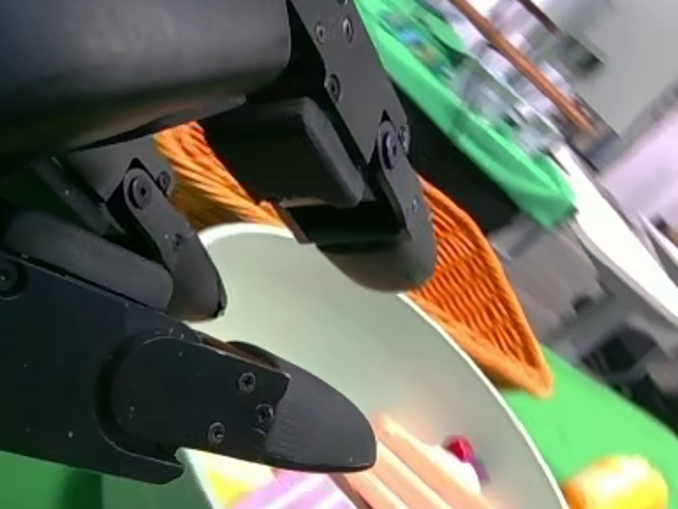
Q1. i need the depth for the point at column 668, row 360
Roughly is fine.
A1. 1.93 meters.

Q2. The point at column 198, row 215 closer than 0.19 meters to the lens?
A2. Nope.

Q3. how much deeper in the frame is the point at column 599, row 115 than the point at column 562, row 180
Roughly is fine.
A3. 0.32 meters.

